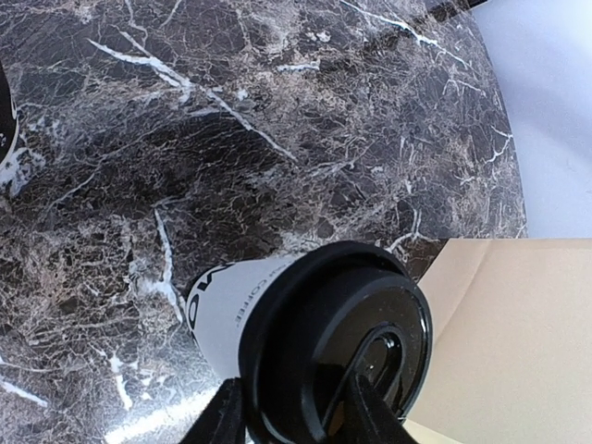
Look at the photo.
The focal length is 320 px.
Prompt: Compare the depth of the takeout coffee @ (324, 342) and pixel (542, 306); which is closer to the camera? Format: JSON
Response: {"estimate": "takeout coffee @ (324, 342)"}

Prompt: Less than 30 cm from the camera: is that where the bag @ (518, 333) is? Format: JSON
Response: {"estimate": true}

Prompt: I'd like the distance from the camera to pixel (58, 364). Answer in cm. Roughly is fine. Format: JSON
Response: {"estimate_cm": 14}

